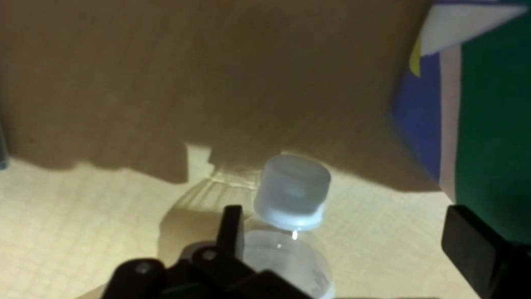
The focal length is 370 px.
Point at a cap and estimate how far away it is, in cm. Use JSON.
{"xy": [294, 184], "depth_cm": 16.7}
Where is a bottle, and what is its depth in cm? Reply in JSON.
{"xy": [283, 222], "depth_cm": 17.1}
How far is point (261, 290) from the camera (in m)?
0.092
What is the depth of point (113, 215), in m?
0.201
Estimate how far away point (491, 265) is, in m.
0.128
